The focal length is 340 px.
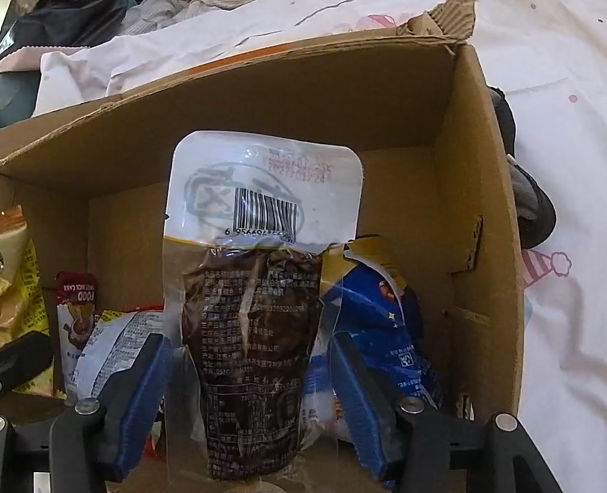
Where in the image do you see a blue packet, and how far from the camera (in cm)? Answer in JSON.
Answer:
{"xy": [381, 318], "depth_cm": 13.4}

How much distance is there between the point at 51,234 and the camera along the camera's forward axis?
20.4 cm

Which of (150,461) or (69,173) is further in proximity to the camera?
(69,173)

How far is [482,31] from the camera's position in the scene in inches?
12.69

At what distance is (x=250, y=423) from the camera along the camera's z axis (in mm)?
103

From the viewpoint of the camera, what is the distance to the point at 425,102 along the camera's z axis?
0.465 ft

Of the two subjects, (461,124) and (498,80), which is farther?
(498,80)

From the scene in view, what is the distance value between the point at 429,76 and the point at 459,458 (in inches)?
5.22

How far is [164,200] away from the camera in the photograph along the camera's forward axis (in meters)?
0.228

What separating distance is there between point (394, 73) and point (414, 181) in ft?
0.277

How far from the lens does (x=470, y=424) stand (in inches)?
2.92

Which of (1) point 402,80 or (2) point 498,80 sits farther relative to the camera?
(2) point 498,80

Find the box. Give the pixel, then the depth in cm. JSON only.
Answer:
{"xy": [470, 196], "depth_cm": 13.0}

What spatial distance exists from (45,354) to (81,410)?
0.079 meters

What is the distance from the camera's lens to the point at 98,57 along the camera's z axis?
427mm

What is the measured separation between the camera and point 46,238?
199 mm

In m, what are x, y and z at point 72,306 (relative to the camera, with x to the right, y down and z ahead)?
(-0.166, 0.044, 0.202)

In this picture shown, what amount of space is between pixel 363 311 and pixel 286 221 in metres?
0.049

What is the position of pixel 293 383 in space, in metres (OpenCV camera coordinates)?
(-0.002, 0.048, 0.112)
